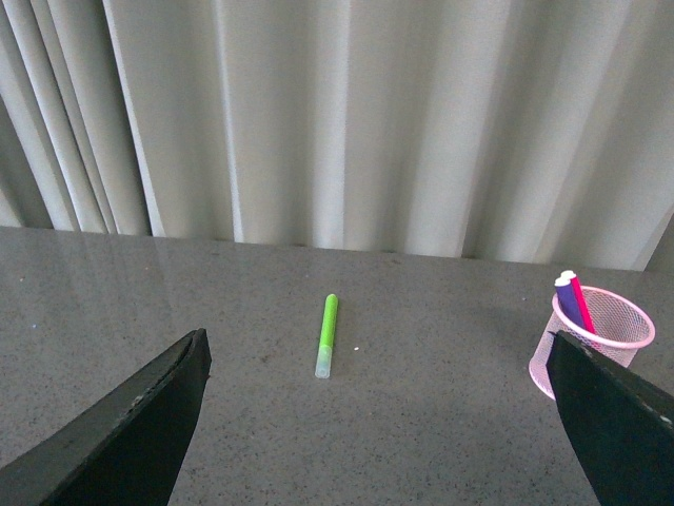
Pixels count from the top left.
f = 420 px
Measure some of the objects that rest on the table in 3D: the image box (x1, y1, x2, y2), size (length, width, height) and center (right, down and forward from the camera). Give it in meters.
- green marker: [315, 294, 338, 378], [0.128, 0.016, 0.016], [-0.011, 0.097, 0.501] m

